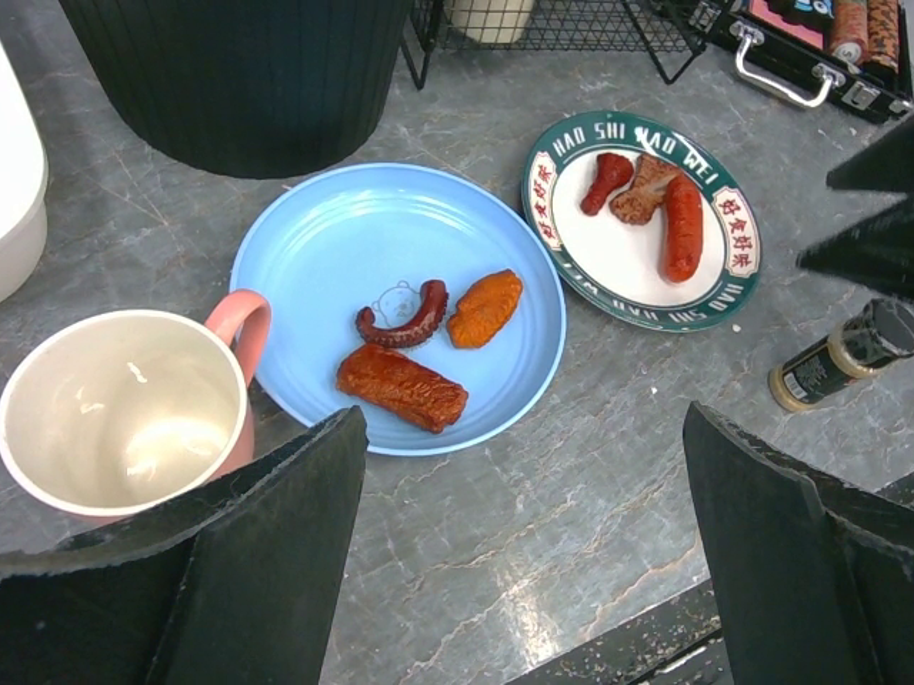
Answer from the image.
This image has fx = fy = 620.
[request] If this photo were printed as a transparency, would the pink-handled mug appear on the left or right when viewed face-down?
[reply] Right.
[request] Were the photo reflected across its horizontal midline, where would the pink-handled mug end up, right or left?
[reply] Left.
